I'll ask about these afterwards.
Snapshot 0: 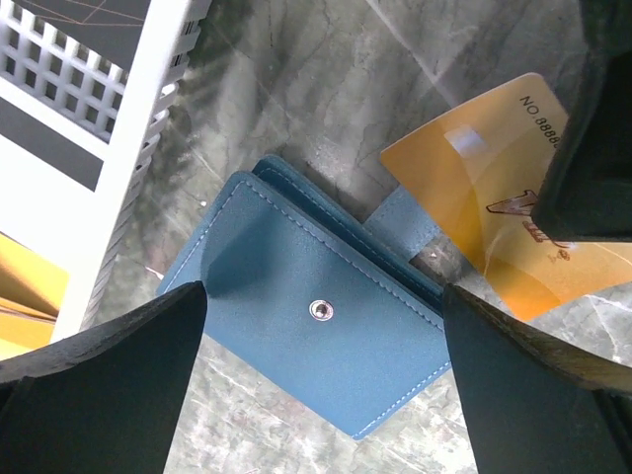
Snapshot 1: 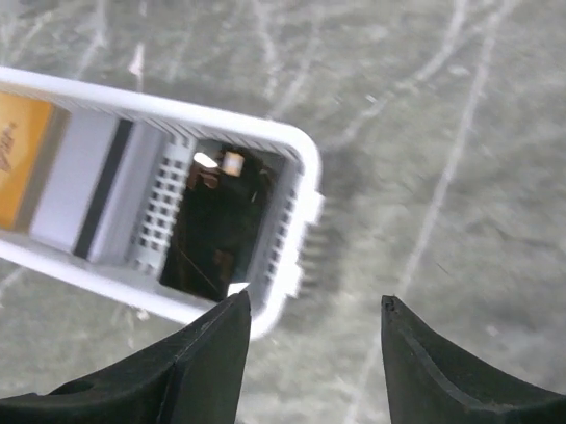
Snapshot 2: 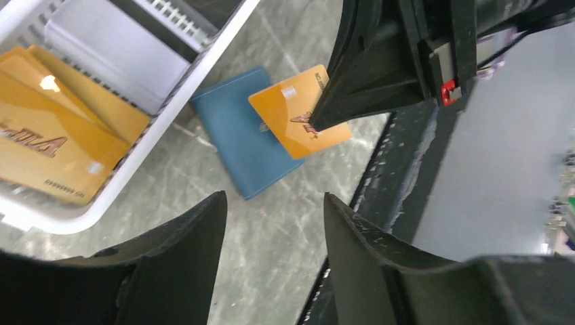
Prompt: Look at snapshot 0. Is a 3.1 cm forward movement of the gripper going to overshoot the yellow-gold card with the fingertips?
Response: Yes.

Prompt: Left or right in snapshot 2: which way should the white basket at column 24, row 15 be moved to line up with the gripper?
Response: Right.

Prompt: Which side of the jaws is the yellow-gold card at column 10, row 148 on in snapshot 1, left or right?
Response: Left.

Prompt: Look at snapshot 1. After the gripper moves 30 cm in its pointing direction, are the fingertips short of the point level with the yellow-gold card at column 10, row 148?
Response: No.

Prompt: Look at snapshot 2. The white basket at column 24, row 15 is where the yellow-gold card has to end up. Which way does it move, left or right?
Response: Left.

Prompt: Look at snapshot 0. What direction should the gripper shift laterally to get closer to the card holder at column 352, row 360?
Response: Right.

